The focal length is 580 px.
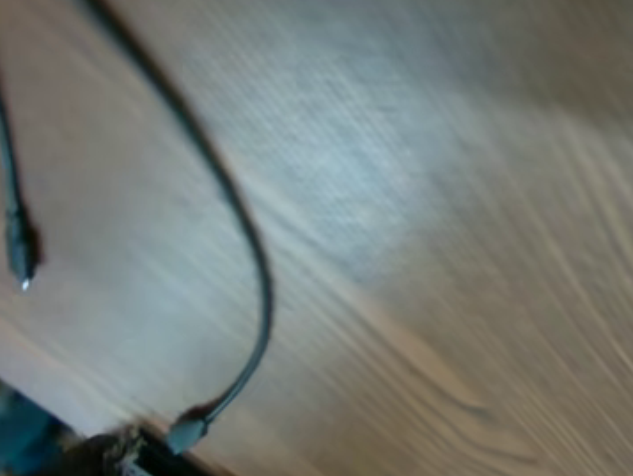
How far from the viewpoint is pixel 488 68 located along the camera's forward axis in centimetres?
14.6

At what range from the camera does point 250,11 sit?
0.540ft

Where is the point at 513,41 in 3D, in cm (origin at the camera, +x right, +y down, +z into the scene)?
(4.9, -4.9, 14.0)

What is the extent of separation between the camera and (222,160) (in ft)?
0.663

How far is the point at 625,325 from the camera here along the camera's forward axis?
178 millimetres

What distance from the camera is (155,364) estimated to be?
12.06 inches

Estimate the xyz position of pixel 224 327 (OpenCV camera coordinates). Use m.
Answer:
(-0.039, 0.040, 0.263)

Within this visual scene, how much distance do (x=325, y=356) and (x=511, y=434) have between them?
0.087 metres

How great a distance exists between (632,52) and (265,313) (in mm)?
169

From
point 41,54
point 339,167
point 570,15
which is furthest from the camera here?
point 41,54

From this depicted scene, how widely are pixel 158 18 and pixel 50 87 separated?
5.7 centimetres

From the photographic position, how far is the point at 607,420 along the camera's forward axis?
20.7 cm

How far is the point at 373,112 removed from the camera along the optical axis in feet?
0.551

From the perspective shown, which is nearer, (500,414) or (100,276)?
(500,414)

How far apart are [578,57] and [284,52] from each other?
80 millimetres

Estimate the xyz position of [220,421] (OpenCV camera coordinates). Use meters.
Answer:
(-0.050, 0.099, 0.319)

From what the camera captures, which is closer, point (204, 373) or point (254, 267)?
point (254, 267)

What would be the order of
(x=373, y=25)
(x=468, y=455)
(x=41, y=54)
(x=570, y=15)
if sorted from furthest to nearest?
(x=468, y=455), (x=41, y=54), (x=373, y=25), (x=570, y=15)

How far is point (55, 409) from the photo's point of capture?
386 millimetres

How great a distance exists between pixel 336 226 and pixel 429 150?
0.155 ft

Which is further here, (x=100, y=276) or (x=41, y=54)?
(x=100, y=276)

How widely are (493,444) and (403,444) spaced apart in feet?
0.149

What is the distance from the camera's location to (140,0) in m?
0.177
